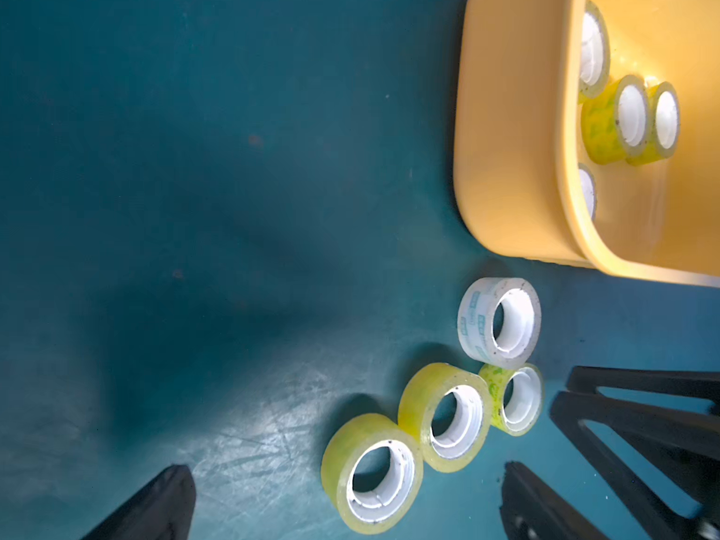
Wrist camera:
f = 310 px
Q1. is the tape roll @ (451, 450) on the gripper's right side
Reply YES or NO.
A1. YES

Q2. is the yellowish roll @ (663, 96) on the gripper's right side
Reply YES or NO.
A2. YES

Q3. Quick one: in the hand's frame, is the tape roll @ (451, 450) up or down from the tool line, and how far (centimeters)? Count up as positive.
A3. -5.1

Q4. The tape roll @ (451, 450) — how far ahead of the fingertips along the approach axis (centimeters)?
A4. 4.3

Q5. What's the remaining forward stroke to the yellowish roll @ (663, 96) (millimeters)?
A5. 176

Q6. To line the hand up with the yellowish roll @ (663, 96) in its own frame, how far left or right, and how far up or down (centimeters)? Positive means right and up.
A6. 20.9, 9.9

